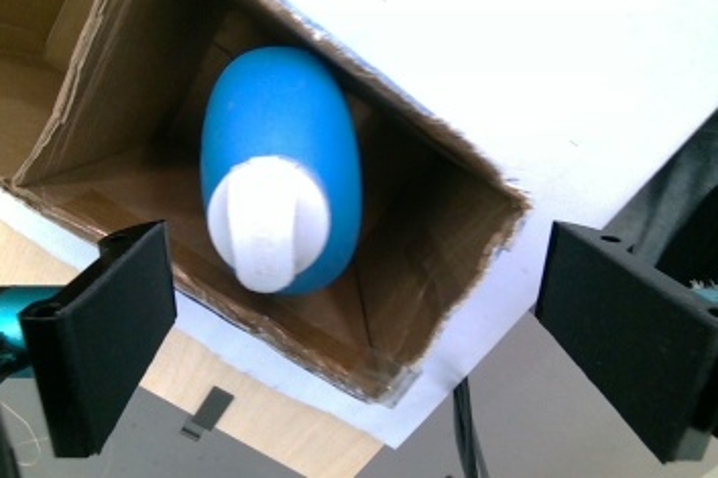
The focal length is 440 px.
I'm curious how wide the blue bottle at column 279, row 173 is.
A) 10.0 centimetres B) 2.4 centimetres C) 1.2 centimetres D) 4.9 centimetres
D

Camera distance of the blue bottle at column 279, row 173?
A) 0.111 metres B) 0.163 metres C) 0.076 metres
A

